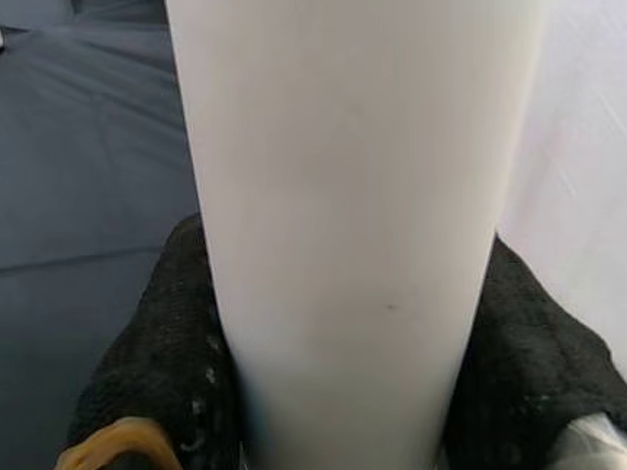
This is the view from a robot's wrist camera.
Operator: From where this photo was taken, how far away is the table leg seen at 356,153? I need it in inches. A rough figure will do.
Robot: 2 inches from the camera.
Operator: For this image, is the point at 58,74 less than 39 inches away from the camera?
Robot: Yes
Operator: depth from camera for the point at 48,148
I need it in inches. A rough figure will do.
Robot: It's about 15 inches away.
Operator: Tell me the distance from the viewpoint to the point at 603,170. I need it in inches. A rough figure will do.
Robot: Roughly 13 inches.
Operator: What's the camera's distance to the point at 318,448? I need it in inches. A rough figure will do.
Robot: Depth: 3 inches.
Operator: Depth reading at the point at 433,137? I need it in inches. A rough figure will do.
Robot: Somewhere near 2 inches.
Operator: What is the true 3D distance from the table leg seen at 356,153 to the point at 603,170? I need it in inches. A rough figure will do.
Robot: Just about 12 inches.
